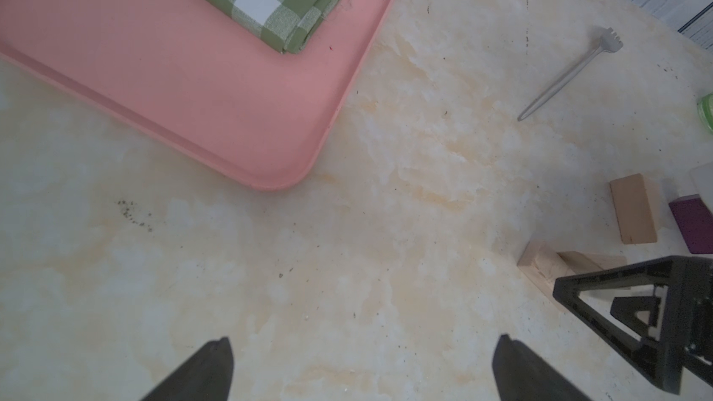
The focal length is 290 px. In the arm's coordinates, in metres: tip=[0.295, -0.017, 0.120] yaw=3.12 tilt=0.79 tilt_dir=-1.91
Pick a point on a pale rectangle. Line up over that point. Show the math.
Pale rectangle: pixel (634, 209)
Where the gripper would land: (302, 302)
Error right in the picture ≈ 0.323 m
Error up in the picture ≈ 0.072 m
Picture right, in the arm's axes = (cos(yaw), sin(yaw)) = (cos(3.12), sin(3.12)) = (-1.000, 0.022)
Picture up, in the arm's axes = (-sin(yaw), cos(yaw)) = (-0.022, -1.000)
Move = error right · picture right + error up · picture up = 0.323 · (-1.000, 0.022) + 0.072 · (-0.022, -1.000) = (-0.325, -0.065) m
Target = tip + move = (0.295, -0.017) + (-0.325, -0.065) = (-0.030, -0.082) m
Distance to move = √((-0.325)² + (-0.065)²) = 0.331 m
Already lined up (within 0.02 m)? 0.331 ≥ 0.02, so no
